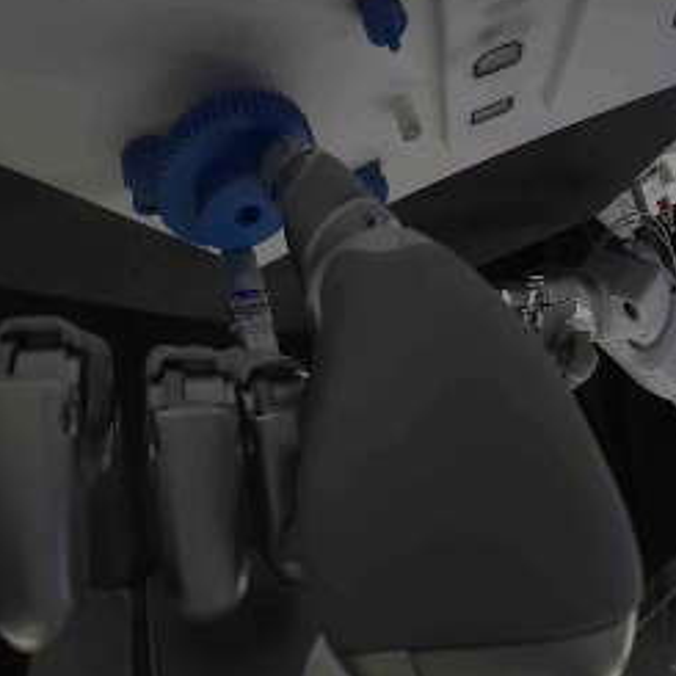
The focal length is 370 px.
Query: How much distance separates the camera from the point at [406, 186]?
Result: 249 millimetres
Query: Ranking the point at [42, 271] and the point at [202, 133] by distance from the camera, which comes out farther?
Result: the point at [42, 271]
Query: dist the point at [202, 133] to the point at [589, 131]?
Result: 296 millimetres
